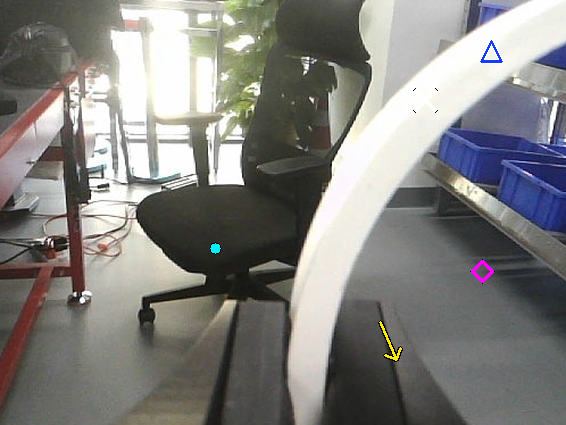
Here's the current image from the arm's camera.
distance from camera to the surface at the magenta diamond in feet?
approximately 7.7 feet
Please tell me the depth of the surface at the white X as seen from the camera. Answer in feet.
approximately 0.3 feet
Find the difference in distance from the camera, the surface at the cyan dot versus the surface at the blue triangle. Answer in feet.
approximately 4.9 feet
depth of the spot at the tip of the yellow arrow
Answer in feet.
approximately 0.3 feet
